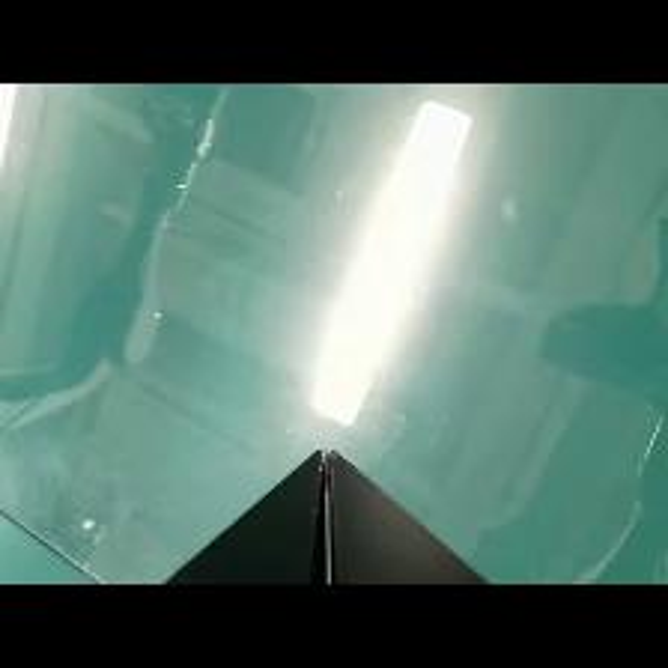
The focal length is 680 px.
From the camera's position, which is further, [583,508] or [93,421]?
[93,421]

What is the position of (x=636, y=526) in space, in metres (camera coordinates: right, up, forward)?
(0.160, -0.072, 0.316)

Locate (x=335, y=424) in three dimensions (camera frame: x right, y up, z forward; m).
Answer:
(0.025, -0.030, 0.380)

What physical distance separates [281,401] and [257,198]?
0.114m

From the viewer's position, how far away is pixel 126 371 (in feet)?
1.454

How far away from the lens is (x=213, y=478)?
16.99 inches

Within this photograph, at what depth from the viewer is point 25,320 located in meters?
0.473

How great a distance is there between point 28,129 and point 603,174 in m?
0.341

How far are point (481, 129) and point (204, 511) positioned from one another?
279 millimetres

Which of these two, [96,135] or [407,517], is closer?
[407,517]

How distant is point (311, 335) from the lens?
374 mm

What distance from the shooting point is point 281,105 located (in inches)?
13.94

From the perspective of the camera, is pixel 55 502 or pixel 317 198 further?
pixel 55 502

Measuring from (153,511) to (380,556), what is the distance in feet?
1.230

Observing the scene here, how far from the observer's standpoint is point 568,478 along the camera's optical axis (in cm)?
32.6

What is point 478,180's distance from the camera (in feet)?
1.040

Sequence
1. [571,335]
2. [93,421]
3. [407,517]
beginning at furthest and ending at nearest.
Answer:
[93,421]
[571,335]
[407,517]

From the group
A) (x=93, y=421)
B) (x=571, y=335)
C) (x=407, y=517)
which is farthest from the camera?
(x=93, y=421)

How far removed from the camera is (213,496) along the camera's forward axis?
17.13 inches

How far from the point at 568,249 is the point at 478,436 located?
9.8cm

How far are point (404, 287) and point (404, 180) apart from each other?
0.052 metres

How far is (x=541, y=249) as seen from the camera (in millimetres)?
310

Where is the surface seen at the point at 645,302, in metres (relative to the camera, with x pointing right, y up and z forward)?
(0.154, 0.030, 0.296)
